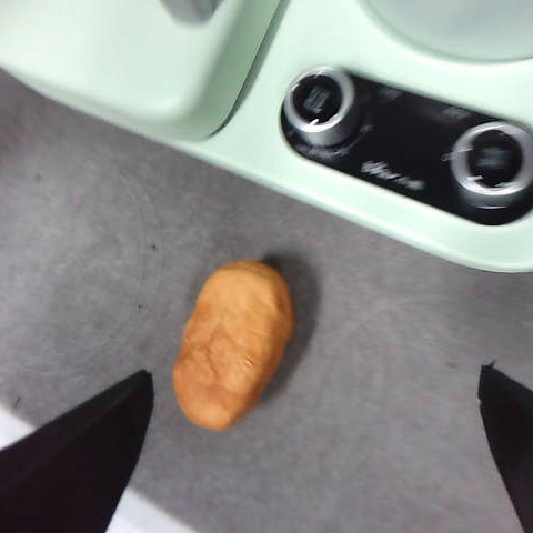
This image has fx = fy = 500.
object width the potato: 5.6 cm
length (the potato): 9.3 cm
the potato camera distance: 26.4 cm
